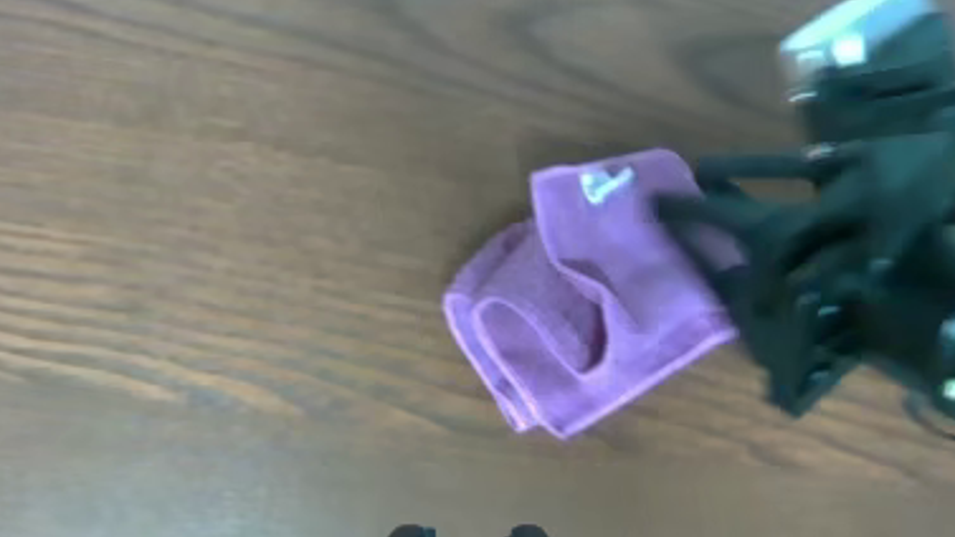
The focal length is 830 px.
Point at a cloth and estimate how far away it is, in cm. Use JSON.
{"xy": [583, 307], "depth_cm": 40.4}
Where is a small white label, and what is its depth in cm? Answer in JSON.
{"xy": [599, 183], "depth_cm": 40.8}
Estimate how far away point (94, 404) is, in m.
0.405
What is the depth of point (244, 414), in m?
0.415
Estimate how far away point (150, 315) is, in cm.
42.1
